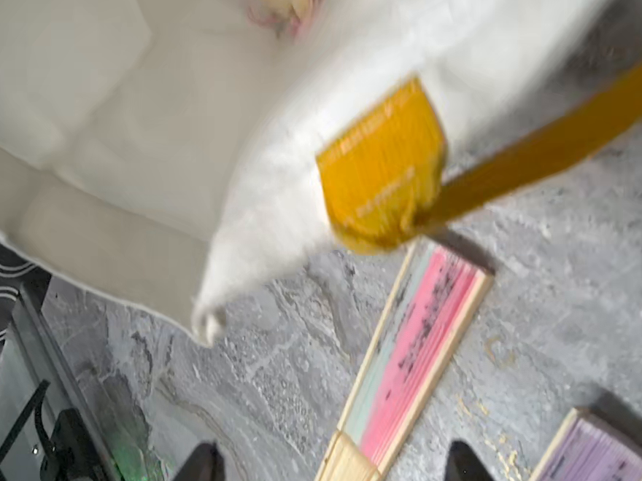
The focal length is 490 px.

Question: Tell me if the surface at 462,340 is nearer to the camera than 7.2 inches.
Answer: no

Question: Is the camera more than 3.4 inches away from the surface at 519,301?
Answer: yes

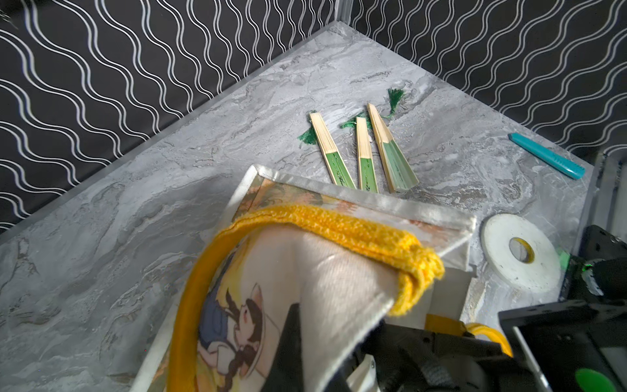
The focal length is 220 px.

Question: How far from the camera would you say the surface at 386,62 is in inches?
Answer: 22.6 inches

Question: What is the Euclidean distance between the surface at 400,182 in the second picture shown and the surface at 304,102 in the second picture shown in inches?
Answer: 10.3 inches

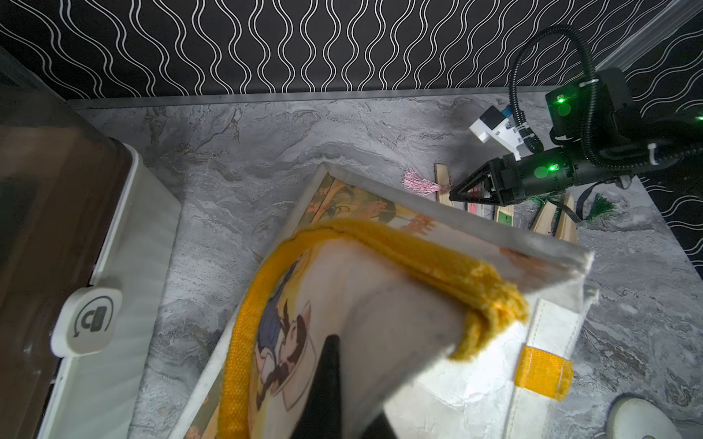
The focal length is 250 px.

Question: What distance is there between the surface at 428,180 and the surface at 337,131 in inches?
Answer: 7.6 inches

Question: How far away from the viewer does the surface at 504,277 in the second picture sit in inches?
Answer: 13.7 inches

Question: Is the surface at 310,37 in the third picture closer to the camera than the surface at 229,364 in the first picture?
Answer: no

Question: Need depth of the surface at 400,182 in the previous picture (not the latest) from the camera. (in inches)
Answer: 16.4 inches

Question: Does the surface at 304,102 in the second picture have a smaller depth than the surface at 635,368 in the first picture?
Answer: no

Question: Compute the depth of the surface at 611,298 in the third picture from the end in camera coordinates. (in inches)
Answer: 7.5 inches

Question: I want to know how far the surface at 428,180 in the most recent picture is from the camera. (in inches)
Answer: 18.3 inches

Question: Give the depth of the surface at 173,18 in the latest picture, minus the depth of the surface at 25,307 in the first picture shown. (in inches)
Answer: -9.2 inches

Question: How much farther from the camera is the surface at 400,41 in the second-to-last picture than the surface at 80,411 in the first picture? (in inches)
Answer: 5.3 inches

